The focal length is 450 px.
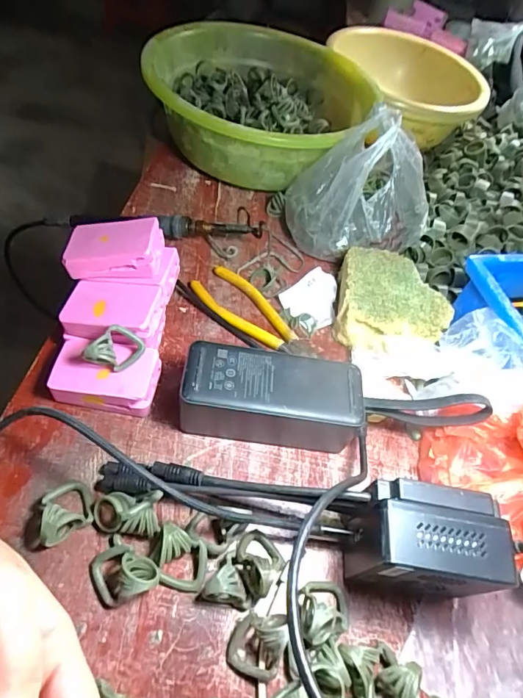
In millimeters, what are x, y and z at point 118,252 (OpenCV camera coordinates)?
(-110, -75, 347)

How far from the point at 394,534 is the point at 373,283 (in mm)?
238

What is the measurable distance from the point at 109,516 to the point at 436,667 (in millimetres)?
225

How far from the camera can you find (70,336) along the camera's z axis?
34.8 centimetres

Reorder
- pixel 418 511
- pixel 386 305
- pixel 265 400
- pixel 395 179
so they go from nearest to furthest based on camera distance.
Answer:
pixel 418 511 < pixel 265 400 < pixel 386 305 < pixel 395 179

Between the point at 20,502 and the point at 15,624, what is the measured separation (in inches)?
5.23

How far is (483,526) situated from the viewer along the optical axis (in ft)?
0.840

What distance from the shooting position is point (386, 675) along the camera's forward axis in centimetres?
25.0

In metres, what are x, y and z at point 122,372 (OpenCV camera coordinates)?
(-0.101, 0.017, 0.328)

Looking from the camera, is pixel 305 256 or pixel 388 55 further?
pixel 388 55

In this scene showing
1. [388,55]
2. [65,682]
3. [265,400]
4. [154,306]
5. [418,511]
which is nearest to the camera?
[65,682]

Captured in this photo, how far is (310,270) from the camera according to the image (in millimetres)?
471

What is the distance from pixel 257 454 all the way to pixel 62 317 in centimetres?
17.8

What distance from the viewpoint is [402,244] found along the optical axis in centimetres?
48.2

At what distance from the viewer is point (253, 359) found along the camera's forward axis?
12.91 inches

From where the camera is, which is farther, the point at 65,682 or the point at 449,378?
the point at 449,378

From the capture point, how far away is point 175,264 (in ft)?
1.263

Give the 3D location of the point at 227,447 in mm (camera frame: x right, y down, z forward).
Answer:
(-26, 74, 338)

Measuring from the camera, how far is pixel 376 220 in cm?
44.9

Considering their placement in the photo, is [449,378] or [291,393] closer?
[291,393]

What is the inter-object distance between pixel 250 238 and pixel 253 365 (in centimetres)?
20.6

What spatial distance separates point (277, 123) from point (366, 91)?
0.561ft

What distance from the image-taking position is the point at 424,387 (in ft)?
1.274
